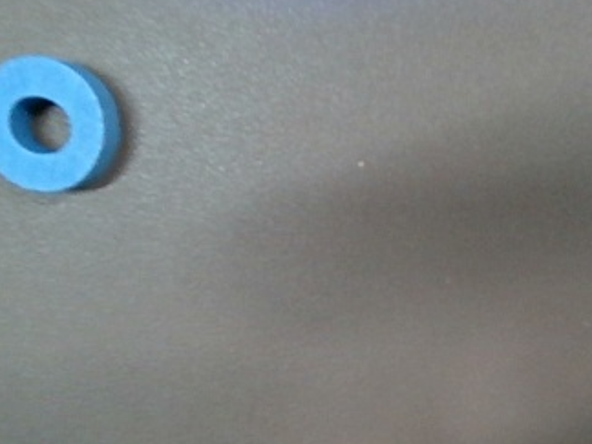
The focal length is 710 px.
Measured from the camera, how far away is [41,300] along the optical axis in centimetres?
15.6

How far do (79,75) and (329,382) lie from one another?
0.251 feet

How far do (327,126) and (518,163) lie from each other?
0.038m

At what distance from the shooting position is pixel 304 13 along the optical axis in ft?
0.463

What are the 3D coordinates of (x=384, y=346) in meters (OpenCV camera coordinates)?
(0.018, 0.025, 0.143)

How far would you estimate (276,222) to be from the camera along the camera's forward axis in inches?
5.71

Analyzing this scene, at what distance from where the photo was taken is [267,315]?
0.147 meters

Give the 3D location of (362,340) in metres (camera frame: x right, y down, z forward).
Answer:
(0.014, 0.024, 0.144)

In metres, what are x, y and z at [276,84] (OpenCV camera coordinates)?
(-0.003, -0.026, 0.143)

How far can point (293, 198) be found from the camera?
144 millimetres

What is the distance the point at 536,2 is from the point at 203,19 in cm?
6.4

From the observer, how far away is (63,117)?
0.151 metres

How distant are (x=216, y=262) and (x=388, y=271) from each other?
0.035m

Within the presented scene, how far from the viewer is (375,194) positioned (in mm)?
141

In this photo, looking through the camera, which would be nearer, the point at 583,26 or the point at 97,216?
the point at 583,26

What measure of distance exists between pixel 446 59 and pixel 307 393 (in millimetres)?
73

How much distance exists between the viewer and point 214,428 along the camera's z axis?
0.151 m

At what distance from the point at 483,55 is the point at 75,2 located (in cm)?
8.0

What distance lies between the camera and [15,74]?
14.4 centimetres
